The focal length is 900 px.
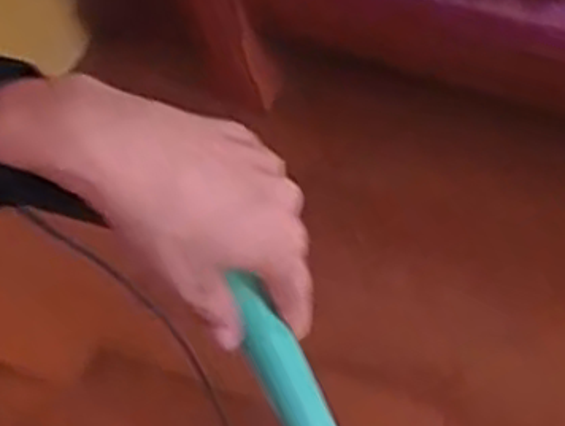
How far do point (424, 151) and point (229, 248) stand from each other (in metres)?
1.219

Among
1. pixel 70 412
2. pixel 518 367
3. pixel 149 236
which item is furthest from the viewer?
pixel 70 412

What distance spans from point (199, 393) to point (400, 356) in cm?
33.3

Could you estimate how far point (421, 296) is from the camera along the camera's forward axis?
1467 mm

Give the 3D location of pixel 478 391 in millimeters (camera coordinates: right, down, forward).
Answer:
(310, 284, 1387)

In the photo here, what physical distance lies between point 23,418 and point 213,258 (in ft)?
4.208

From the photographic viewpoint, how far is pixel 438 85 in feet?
5.068

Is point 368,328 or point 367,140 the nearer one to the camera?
point 368,328

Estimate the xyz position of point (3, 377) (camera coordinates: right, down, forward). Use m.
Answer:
(-0.467, 0.281, 1.586)

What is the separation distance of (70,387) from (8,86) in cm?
126.9

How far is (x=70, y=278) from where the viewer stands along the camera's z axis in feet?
5.152

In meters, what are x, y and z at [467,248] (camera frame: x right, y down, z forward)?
(0.311, 0.059, 1.485)

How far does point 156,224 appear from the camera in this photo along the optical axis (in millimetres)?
362

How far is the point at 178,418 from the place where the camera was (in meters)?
1.477

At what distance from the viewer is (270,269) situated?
401mm

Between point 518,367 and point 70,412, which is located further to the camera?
point 70,412

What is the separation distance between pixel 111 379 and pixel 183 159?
4.038 feet

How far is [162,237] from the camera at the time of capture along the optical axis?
368 mm

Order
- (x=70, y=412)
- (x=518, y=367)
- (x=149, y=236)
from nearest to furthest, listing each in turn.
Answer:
(x=149, y=236) < (x=518, y=367) < (x=70, y=412)

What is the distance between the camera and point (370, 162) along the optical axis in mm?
1612

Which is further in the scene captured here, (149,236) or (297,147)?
(297,147)

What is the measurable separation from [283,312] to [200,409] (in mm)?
1084

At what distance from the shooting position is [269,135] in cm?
168.3
